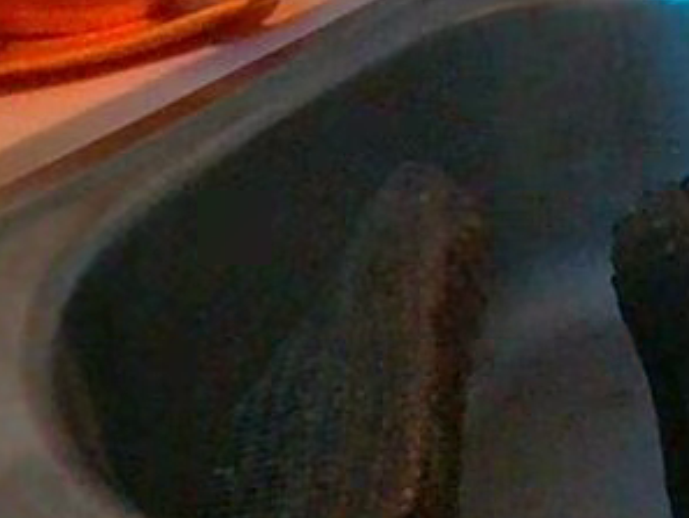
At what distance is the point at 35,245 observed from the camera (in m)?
0.26

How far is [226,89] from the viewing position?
0.34 meters

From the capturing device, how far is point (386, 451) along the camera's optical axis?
0.06 metres

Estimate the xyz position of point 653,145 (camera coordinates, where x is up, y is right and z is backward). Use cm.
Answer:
(5.2, 14.3, -41.5)

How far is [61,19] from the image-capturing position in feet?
1.31

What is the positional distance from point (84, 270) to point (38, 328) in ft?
0.09

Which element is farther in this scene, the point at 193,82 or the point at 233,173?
the point at 193,82

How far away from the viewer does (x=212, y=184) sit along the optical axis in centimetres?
29.7

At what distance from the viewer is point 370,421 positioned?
66 millimetres

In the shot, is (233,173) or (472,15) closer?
(233,173)

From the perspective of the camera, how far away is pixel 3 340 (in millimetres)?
218

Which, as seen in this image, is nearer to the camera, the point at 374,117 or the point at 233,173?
the point at 233,173

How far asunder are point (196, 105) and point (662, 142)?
0.702ft

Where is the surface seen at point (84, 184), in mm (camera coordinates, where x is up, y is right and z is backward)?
(23, -74, -285)

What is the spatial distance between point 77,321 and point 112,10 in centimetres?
21.0

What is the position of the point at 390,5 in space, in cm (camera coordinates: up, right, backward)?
(11.4, 2.0, -41.2)

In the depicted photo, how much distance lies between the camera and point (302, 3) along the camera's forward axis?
43.1cm

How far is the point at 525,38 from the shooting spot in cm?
40.3

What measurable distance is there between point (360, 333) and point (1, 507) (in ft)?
0.39

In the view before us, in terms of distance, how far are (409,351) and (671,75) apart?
37.0 centimetres
